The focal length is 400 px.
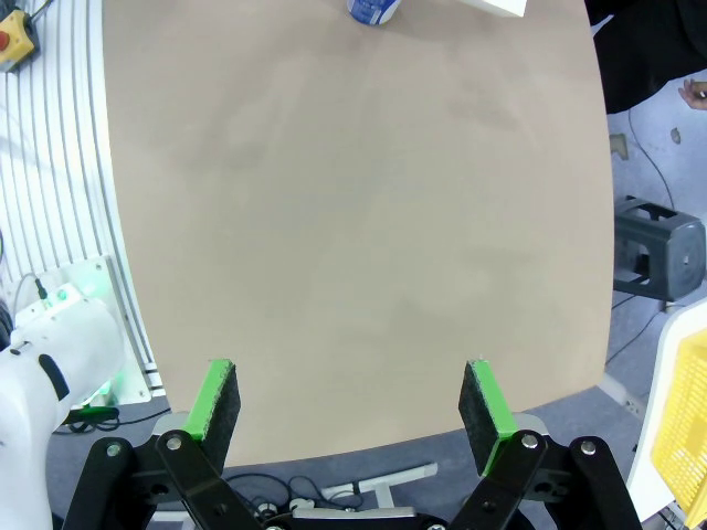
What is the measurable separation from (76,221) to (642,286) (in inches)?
63.41

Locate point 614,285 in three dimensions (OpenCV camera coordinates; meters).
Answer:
(0.995, 0.047, 1.317)

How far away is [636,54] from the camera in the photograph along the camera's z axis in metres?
0.580

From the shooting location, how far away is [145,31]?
0.337m

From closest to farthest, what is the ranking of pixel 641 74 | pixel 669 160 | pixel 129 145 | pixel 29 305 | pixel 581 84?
pixel 129 145, pixel 581 84, pixel 29 305, pixel 641 74, pixel 669 160

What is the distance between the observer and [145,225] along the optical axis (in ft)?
1.272

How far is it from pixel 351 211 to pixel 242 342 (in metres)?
0.189

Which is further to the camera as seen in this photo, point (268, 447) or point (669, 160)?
point (669, 160)

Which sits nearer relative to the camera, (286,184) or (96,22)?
(286,184)

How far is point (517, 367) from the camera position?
483mm

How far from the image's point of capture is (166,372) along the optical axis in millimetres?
427

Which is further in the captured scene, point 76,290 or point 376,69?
point 76,290

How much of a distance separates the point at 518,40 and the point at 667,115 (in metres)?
1.667

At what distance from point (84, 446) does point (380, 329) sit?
1.782 meters

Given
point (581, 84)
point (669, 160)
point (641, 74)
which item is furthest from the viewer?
point (669, 160)

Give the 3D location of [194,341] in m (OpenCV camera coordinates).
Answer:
(-0.182, 0.078, 0.423)

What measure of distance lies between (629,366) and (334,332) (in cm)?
185.1

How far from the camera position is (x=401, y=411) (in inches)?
18.68

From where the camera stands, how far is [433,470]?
1617mm

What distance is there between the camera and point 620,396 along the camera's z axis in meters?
0.779

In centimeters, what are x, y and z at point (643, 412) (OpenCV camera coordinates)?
(65.4, 31.7, 70.4)

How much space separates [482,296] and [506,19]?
0.336m

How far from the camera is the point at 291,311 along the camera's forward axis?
1.409ft
